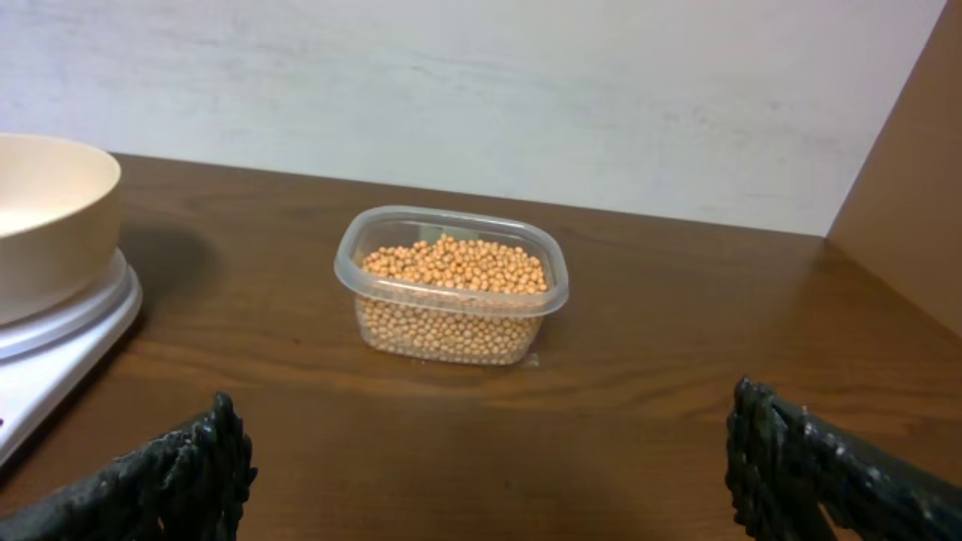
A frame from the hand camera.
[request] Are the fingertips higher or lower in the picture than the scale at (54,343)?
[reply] The fingertips are lower in the picture.
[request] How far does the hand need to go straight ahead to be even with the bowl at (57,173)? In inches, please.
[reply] The bowl at (57,173): 10.1 inches.
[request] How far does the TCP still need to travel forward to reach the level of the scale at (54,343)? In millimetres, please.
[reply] 163 millimetres.
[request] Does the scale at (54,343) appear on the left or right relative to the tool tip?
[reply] Going by the photo, left.
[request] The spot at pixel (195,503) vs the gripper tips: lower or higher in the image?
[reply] In the image, the spot at pixel (195,503) appears lower than the gripper tips.
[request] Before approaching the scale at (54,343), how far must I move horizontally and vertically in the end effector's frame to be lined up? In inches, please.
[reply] It's 9.7 inches left and 3.3 inches down.
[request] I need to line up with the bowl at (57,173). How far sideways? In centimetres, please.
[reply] 29.0 centimetres left, approximately.
